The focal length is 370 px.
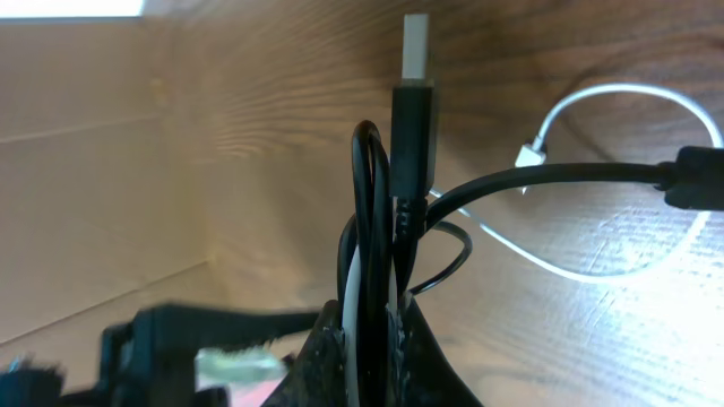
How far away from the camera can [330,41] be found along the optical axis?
320 millimetres

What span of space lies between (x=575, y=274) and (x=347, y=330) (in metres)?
0.188

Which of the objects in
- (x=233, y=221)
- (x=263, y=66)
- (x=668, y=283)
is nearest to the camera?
(x=668, y=283)

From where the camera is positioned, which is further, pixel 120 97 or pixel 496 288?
pixel 120 97

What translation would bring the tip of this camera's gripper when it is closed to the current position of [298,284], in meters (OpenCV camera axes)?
(-0.092, 0.091, 0.465)

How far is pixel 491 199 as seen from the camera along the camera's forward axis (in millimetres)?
242

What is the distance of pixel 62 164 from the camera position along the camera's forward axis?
0.767 meters

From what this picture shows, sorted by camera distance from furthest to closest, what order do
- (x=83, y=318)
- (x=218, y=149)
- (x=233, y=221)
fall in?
(x=83, y=318) → (x=233, y=221) → (x=218, y=149)

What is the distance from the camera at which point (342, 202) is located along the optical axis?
0.387 m

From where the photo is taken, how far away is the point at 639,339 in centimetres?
19.6

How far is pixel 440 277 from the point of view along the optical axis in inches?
11.29

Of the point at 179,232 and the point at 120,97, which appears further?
the point at 179,232

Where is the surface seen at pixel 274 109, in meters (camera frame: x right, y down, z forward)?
(-0.102, -0.112, 0.442)

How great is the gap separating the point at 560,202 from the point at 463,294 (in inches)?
4.53

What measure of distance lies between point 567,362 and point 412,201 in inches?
8.48

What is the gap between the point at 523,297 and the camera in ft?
0.809

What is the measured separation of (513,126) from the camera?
215 mm

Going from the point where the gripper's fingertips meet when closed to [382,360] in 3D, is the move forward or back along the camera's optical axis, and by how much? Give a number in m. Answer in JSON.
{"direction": "back", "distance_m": 0.029}

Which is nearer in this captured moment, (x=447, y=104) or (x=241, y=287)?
(x=447, y=104)

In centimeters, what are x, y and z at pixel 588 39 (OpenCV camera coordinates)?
(10.9, -7.7, 17.2)

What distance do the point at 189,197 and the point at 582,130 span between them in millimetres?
909

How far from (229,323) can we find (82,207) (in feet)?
2.680

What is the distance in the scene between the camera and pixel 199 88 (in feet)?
2.081

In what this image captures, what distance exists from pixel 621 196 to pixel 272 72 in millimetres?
361

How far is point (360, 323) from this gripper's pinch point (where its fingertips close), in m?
0.015

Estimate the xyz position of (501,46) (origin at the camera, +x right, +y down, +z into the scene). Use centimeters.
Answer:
(8.0, -8.7, 20.5)

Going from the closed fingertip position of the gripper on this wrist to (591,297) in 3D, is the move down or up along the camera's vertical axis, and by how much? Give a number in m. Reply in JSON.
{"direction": "down", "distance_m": 0.021}
